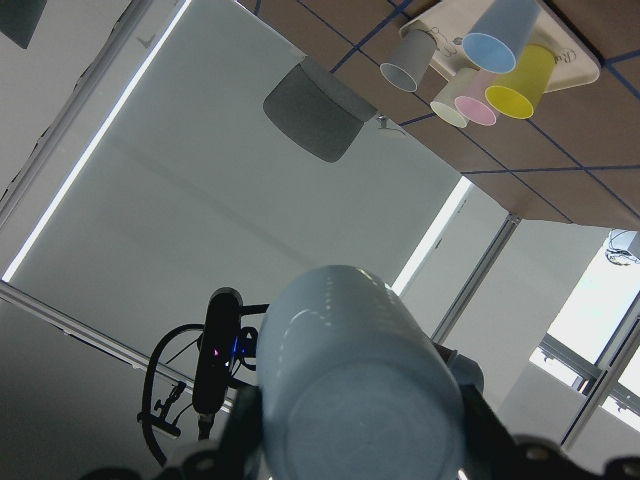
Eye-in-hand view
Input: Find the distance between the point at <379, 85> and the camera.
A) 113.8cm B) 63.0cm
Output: A) 113.8cm
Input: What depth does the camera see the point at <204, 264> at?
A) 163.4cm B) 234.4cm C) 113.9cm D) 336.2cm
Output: B) 234.4cm
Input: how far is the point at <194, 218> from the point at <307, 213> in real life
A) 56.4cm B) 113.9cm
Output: A) 56.4cm
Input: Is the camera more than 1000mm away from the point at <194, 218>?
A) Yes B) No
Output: A) Yes
